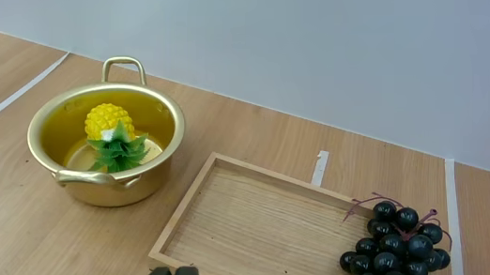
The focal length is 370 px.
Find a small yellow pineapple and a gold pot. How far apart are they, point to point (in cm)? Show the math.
Small yellow pineapple: at (104, 115), depth ≈ 42.0 cm
Gold pot: at (58, 144), depth ≈ 42.6 cm
Offset across the image ≈ 6.5 cm
Depth offset = 42.6 - 42.0 = 0.6 cm
Total distance = sqrt(offset across the image^2 + depth offset^2) = sqrt(6.5^2 + 0.6^2) = 6.5 cm
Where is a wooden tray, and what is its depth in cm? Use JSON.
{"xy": [265, 236], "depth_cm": 38.6}
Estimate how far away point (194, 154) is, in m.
0.475
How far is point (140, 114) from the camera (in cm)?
46.3
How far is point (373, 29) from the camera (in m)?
0.420
